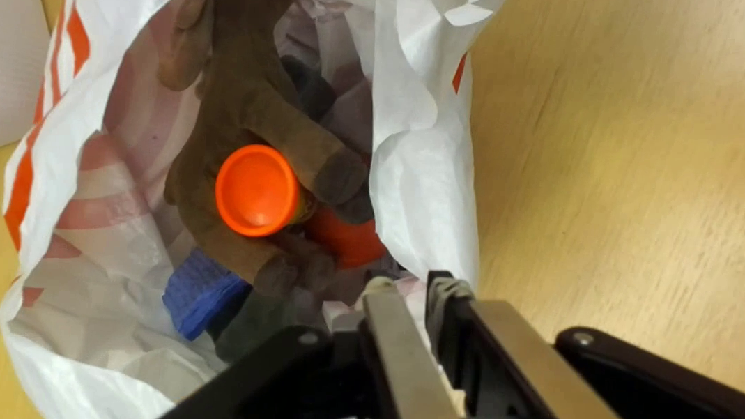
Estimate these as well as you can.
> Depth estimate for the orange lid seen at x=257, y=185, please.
Depth: 27.6 centimetres.
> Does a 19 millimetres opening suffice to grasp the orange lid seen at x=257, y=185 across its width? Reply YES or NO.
NO
